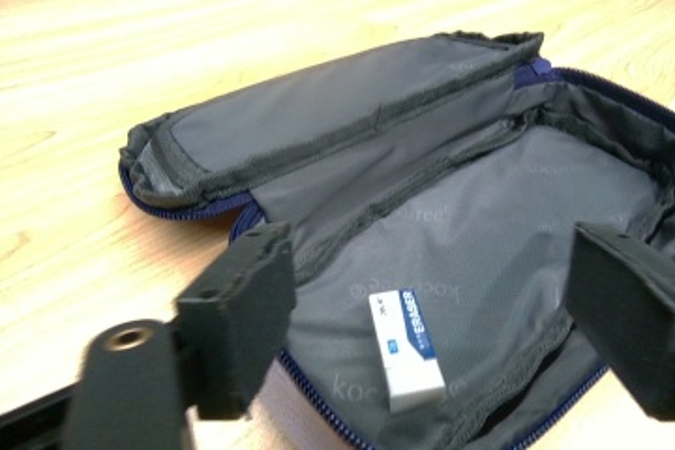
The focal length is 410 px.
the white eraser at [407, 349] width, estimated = 17mm
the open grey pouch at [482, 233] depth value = 190mm
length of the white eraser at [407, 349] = 40mm
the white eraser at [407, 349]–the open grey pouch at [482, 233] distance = 76mm
